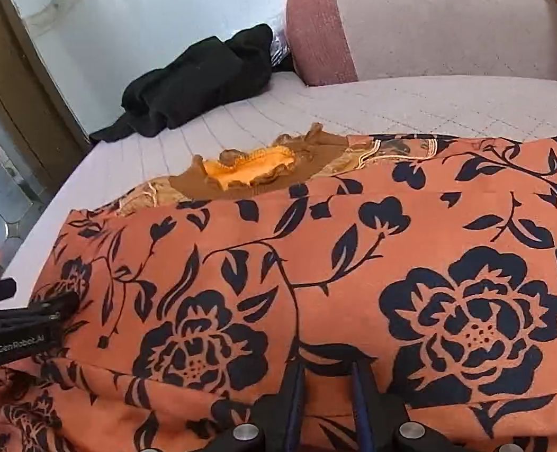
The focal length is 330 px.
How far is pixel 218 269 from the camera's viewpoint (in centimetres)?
17.2

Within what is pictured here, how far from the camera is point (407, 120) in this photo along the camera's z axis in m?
0.276

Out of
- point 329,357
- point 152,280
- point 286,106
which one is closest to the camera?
point 329,357

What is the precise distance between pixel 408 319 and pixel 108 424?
0.151m

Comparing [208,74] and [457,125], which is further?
[208,74]

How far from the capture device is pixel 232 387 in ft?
0.401

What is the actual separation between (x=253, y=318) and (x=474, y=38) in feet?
1.557

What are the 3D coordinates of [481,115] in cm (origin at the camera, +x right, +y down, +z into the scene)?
(18.7, -11.6, 25.6)

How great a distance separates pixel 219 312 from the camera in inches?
6.03

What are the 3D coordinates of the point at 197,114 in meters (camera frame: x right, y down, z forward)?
(-0.128, -0.175, 0.476)

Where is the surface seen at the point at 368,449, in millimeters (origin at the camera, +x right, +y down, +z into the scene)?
(20, 53, 62)

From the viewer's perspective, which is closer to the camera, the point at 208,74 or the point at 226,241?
the point at 226,241

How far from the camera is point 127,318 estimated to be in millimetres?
170

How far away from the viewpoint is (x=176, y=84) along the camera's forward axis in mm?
457

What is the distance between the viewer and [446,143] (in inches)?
7.96

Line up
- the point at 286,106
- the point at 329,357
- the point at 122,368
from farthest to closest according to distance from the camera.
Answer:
the point at 286,106 → the point at 122,368 → the point at 329,357

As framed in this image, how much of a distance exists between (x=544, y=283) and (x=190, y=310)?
170 millimetres

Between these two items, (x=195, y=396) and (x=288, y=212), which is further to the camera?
(x=288, y=212)

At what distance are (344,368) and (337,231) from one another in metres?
0.072

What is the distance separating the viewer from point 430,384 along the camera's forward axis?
95 millimetres

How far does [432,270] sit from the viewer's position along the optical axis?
0.124 metres

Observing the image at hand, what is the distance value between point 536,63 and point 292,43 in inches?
14.95

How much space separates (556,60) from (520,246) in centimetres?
42.5
